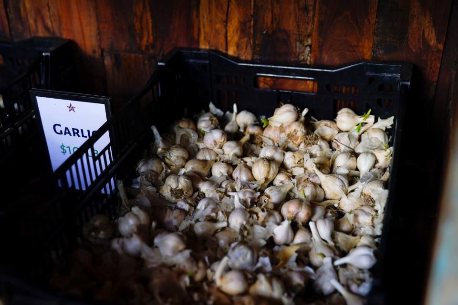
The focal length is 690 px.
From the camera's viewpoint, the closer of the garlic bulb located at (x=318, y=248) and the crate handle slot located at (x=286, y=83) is the garlic bulb.
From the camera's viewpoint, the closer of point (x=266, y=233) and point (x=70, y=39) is point (x=266, y=233).
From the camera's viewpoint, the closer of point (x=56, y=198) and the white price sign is point (x=56, y=198).
